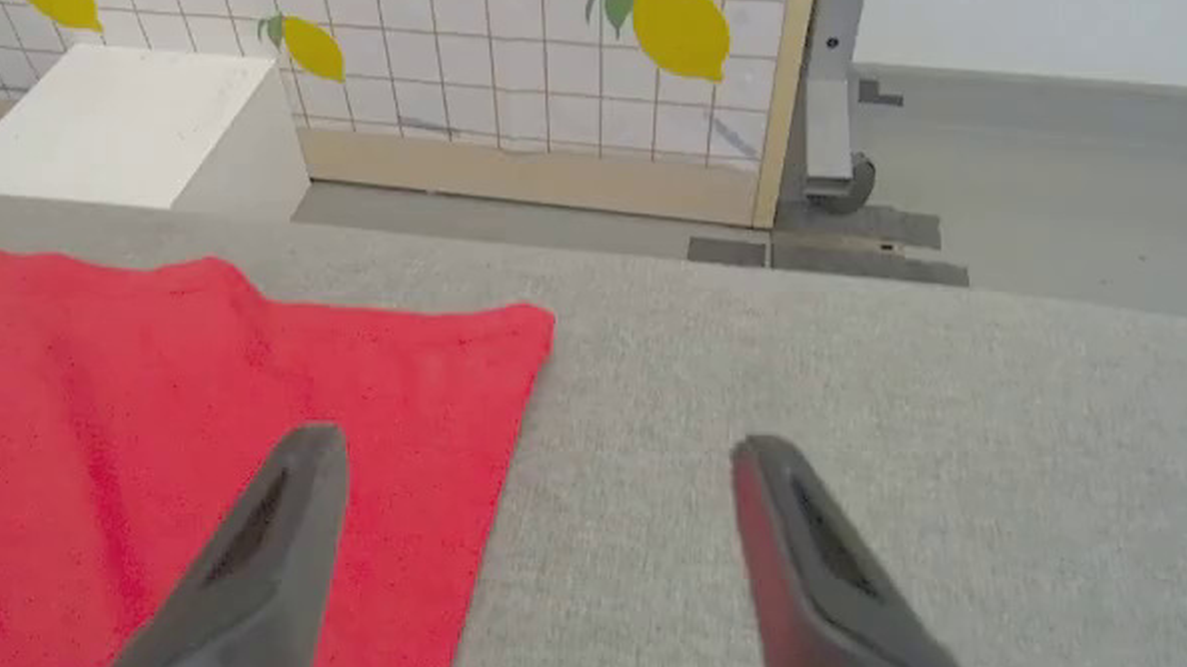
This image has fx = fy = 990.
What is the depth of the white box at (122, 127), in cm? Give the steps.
Physical size ≈ 26.9 cm
Edge pixels: (1, 119), (298, 139)
Apparent size = √((298 − 1)² + (139 − 119)²) = 298 px
Depth = focal length × physical size ÷ apparent size = 990 × 26.9 ÷ 298 = 89.4 cm
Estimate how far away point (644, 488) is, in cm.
31.5
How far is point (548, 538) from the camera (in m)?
0.303
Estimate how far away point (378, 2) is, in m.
0.854
